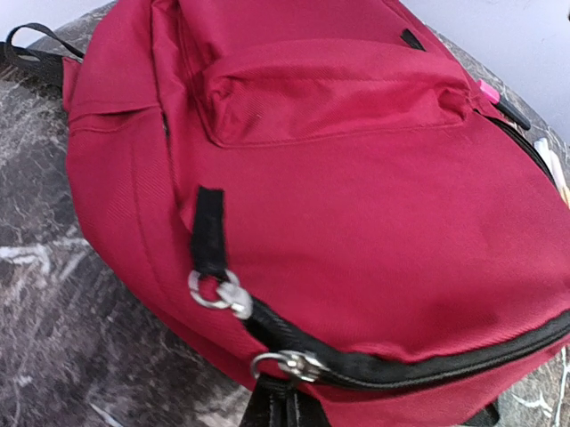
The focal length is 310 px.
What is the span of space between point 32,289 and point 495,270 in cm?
24.5

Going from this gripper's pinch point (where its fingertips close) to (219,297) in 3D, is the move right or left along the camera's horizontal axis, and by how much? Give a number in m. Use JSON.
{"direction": "left", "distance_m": 0.017}

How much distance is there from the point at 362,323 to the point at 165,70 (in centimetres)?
18.5

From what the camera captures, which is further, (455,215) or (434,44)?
(434,44)

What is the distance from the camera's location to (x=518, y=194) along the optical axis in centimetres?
17.2

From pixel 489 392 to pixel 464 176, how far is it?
14.3 cm

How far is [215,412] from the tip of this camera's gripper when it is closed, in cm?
5.6

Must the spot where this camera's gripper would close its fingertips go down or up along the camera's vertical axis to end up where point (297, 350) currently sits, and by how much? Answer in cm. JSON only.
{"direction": "up", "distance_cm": 2.2}

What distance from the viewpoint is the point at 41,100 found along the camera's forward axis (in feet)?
0.57

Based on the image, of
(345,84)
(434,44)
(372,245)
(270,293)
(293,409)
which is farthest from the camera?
(434,44)

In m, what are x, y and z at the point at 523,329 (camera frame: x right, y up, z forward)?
(0.081, -0.038, 0.073)

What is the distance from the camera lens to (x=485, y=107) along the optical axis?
10.30 inches

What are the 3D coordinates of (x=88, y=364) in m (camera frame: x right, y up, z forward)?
(-0.090, -0.072, 0.115)

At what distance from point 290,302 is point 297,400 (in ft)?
0.17

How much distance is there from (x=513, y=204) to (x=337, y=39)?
162 millimetres

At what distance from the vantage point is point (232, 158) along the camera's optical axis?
165mm

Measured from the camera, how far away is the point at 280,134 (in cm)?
17.9

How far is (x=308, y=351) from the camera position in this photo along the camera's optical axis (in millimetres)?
68

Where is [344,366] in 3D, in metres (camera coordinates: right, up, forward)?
(0.016, -0.036, 0.066)

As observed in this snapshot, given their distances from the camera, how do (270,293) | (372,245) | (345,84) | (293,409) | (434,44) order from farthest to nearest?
1. (434,44)
2. (345,84)
3. (372,245)
4. (270,293)
5. (293,409)

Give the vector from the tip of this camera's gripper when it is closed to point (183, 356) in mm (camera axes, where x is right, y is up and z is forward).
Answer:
(-46, -13, 37)

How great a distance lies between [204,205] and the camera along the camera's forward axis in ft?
0.34

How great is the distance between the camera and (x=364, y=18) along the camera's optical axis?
0.23m

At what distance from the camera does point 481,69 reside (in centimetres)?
38.2

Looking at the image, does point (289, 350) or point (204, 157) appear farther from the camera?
point (204, 157)

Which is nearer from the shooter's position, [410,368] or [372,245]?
[410,368]

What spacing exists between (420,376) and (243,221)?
10.1 cm
